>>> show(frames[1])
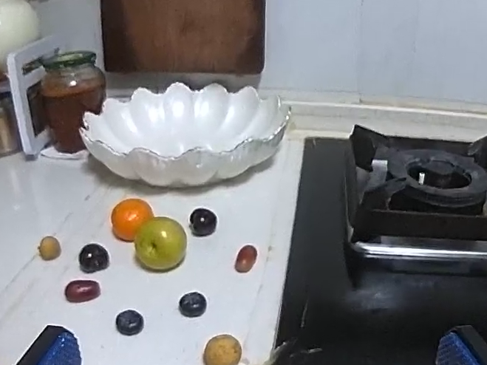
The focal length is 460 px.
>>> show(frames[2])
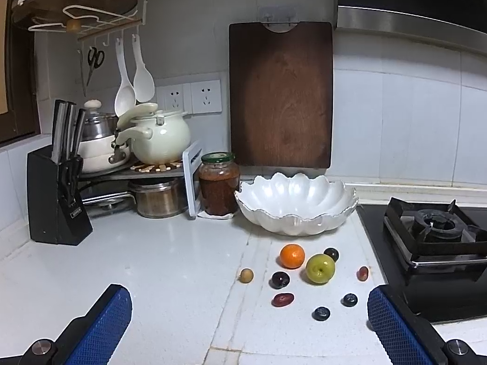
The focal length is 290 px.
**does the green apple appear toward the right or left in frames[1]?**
Left

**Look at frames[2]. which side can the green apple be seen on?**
Right

